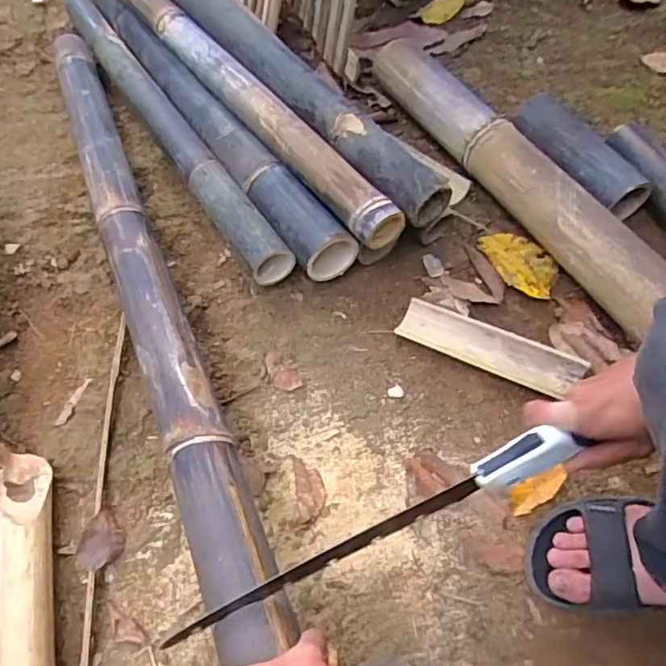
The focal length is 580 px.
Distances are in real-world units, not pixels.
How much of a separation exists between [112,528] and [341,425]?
28.4 centimetres

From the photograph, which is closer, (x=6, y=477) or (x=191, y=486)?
(x=191, y=486)

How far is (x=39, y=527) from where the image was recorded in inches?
23.32

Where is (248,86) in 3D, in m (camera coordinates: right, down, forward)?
(-0.126, -0.362, 0.850)

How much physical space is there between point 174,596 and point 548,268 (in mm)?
617

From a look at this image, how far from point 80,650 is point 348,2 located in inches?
38.57

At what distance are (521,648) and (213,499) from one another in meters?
0.336

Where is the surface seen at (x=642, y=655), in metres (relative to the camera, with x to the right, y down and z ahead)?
(0.295, 0.309, 0.563)

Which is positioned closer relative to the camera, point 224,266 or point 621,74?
point 224,266

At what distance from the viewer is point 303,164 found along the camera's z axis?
785mm

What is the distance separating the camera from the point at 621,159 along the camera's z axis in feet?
2.618

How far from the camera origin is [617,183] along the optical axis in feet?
2.583

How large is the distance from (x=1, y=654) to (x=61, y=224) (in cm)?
60.7

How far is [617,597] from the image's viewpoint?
21.71 inches

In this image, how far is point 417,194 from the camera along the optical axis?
0.745 m

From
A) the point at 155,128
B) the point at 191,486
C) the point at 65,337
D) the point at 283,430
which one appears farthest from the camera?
the point at 155,128

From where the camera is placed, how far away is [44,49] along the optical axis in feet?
3.863

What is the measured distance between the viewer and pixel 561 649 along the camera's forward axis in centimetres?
57.0

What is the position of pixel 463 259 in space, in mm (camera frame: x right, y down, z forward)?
(184, -104, 829)

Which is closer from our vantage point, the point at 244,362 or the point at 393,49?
the point at 244,362

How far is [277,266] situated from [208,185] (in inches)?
6.54

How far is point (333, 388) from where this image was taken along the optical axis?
73.1cm

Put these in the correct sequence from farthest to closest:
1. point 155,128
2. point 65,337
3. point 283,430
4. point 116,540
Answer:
point 155,128 > point 65,337 > point 283,430 > point 116,540
